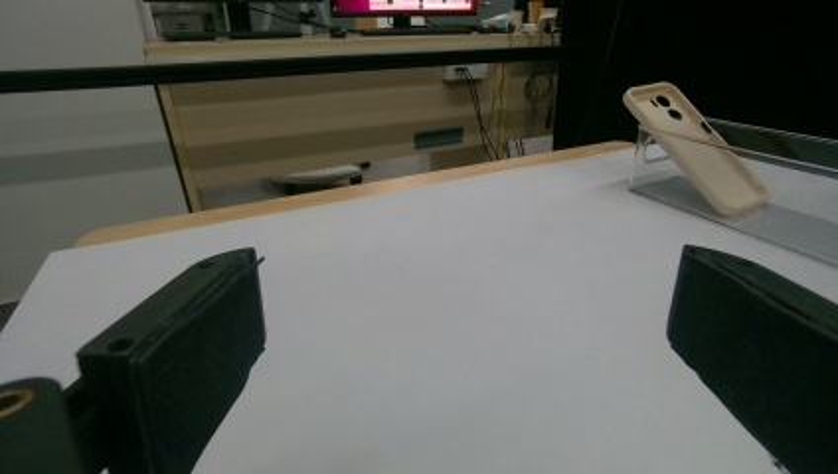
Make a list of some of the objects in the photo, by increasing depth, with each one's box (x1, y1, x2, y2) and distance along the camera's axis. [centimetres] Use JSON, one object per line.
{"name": "wooden desk", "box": [0, 146, 838, 474], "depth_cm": 27.9}
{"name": "clear plastic stand", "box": [628, 118, 838, 267], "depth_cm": 33.7}
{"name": "beige phone case", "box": [623, 83, 767, 215], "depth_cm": 42.3}
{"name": "wooden desk", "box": [146, 34, 557, 209], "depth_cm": 133.2}

